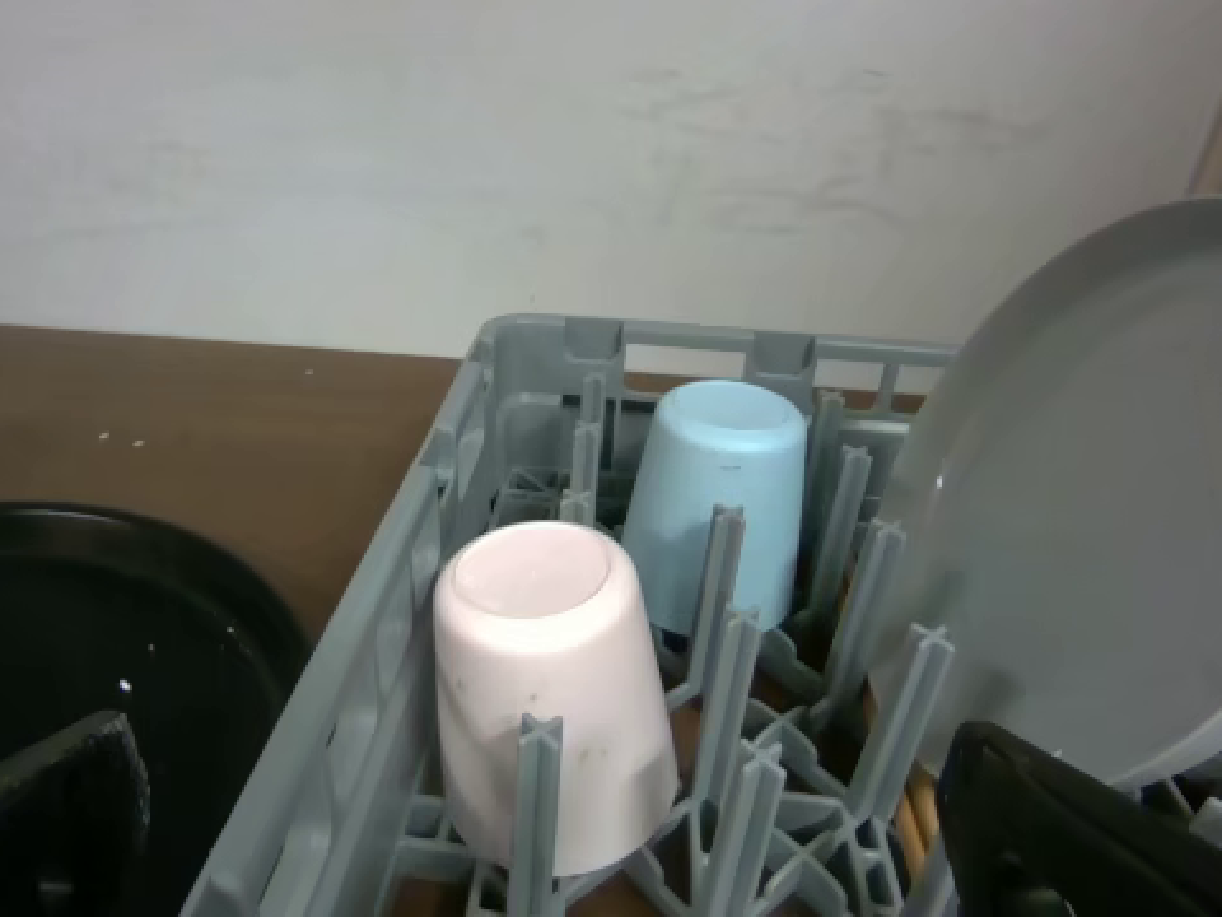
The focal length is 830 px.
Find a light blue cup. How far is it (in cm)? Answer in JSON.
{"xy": [726, 447], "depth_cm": 30.6}
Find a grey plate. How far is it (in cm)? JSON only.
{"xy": [1116, 497], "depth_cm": 25.1}
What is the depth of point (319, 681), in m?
0.20
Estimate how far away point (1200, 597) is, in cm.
21.2
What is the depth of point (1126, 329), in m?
0.27
